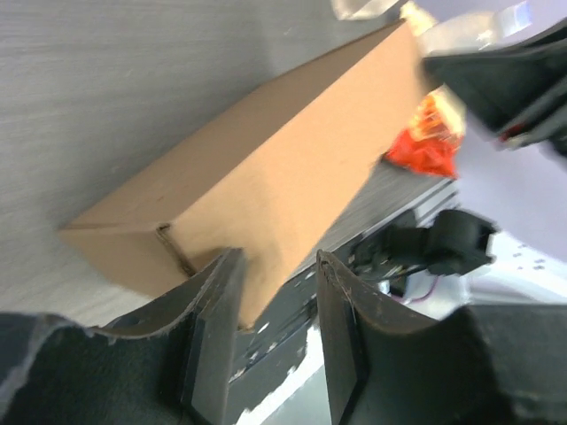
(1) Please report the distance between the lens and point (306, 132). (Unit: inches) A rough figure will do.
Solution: Roughly 7 in from the viewpoint.
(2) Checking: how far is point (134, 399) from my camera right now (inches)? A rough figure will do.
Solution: I'd estimate 2 in.
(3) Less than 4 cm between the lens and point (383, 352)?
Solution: no
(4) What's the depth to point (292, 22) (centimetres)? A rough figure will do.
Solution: It's about 43 cm away.
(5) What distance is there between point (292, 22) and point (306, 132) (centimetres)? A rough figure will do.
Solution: ~31 cm
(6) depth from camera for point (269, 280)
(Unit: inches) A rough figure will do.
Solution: Estimated at 6 in.
